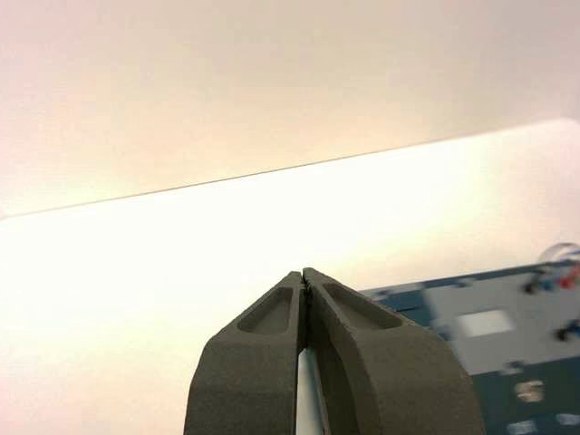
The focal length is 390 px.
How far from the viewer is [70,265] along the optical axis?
0.557 meters

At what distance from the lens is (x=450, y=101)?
718 mm

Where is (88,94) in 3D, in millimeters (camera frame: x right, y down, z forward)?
(-272, -166, 519)

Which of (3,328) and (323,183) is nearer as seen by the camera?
(3,328)

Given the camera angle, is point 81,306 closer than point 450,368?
No

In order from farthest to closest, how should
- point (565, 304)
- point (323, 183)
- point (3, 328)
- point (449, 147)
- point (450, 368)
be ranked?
point (449, 147) > point (323, 183) > point (3, 328) > point (565, 304) > point (450, 368)

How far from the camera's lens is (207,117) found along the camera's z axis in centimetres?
59.5

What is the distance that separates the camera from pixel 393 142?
0.745m

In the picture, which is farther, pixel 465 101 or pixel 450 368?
pixel 465 101

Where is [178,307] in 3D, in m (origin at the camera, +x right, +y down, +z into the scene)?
(-0.147, 0.119, 0.513)

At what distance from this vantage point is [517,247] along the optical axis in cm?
59.1

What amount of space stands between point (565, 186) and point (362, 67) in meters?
0.410

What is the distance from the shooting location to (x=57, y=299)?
51.7cm

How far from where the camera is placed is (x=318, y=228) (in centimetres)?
61.3

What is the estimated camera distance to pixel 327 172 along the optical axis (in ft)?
2.312

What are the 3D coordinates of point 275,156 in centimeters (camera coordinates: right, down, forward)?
(-2.5, -10.6, 68.5)

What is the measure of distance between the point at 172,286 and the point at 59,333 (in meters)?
0.150

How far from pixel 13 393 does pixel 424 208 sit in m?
0.614

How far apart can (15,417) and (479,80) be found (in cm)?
83.8

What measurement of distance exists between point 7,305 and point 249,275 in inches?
12.86

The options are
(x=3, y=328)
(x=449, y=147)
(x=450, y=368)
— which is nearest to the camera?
(x=450, y=368)

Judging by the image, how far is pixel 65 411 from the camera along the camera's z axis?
42.0 centimetres

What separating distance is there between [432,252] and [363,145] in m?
0.245
